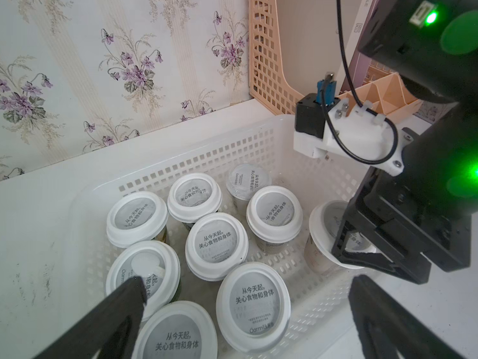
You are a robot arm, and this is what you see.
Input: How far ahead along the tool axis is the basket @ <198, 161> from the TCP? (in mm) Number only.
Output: 233
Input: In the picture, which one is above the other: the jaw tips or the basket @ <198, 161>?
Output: the basket @ <198, 161>
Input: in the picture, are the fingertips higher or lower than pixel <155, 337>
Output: higher
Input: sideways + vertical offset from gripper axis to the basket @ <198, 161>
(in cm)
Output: 7.7 left; 5.7 down
